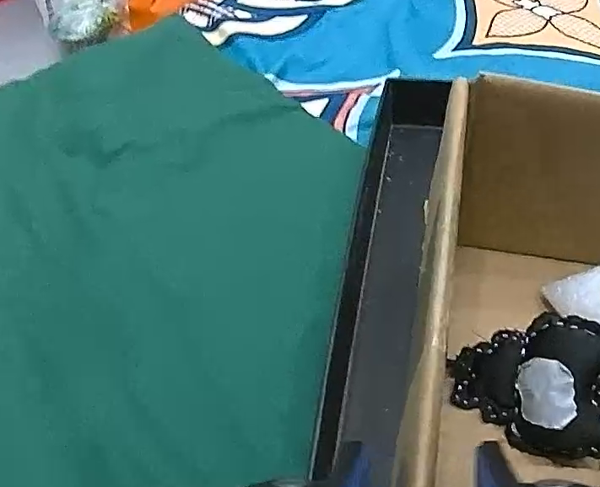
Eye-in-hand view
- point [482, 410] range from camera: 24 cm
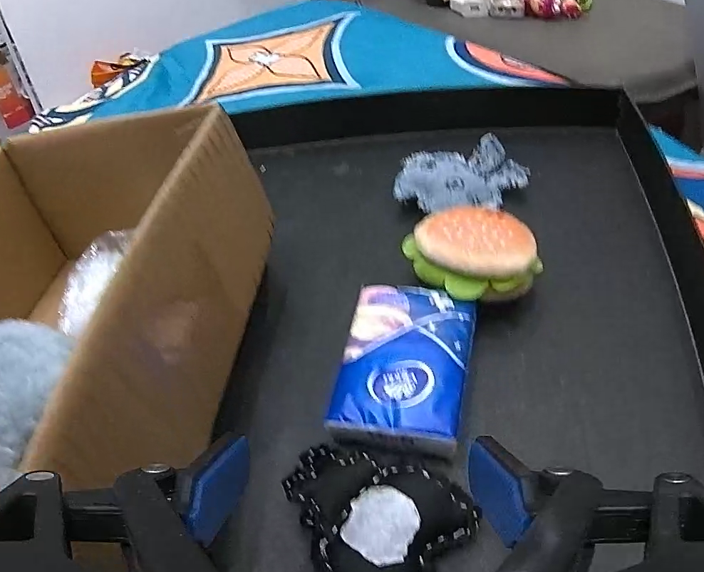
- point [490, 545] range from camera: 18 cm
